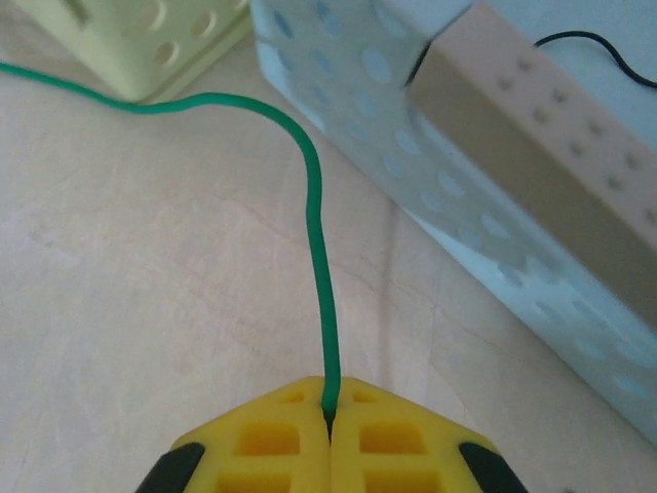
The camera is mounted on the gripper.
Q: what is distance of the blue basket at pixel (x=370, y=92) to the camera
A: ~8.9 cm
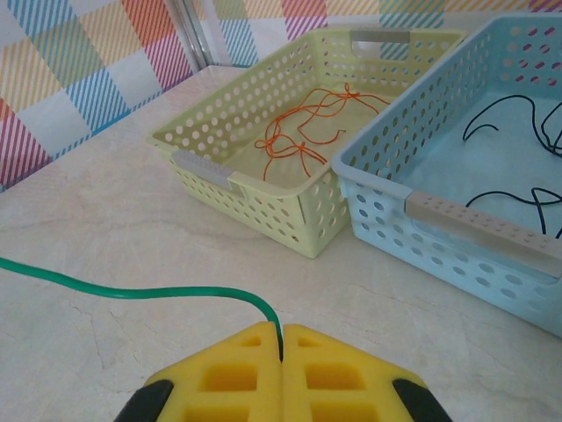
Q: what is distance of the spot at pixel (x=134, y=63) to the camera
A: ~67.9 cm
